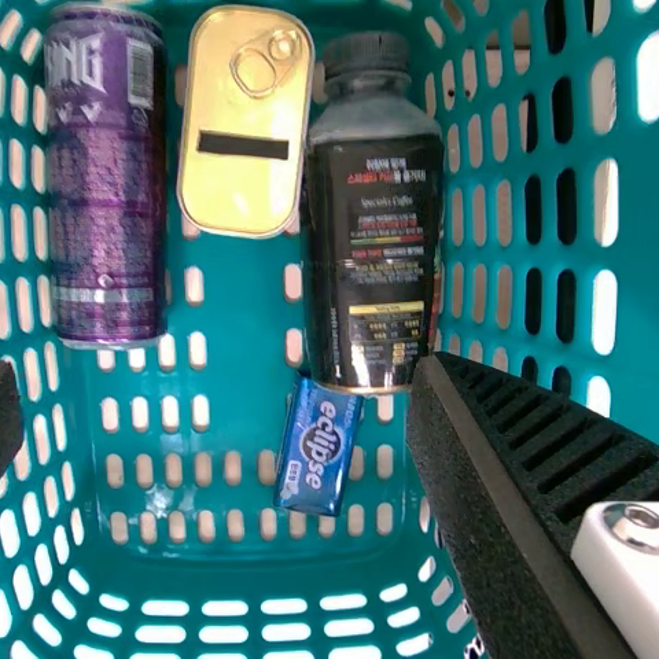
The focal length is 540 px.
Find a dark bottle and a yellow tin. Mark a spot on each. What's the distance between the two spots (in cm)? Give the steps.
Dark bottle: at (374, 246), depth ≈ 23.9 cm
Yellow tin: at (246, 125), depth ≈ 24.9 cm
Difference across the image ≈ 8.1 cm
Depth difference = 24.9 − 23.9 = 1.0 cm
Distance = √(difference across the image² + depth difference²) = √(8.1² + 1.0²) = 8.2 cm
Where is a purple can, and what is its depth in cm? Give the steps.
Location: (106, 179)
Opposite edges: (48, 175), (164, 175)
Span in pixels = 164 − 48 = 116 px
Physical span ≈ 5.4 cm
Depth = focal length × physical span ÷ span in pixels = 540 × 5.4 ÷ 116 = 25.1 cm
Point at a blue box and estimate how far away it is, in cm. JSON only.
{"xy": [319, 446], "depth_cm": 29.7}
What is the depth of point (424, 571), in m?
0.299
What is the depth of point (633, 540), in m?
0.059
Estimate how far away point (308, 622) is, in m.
0.293
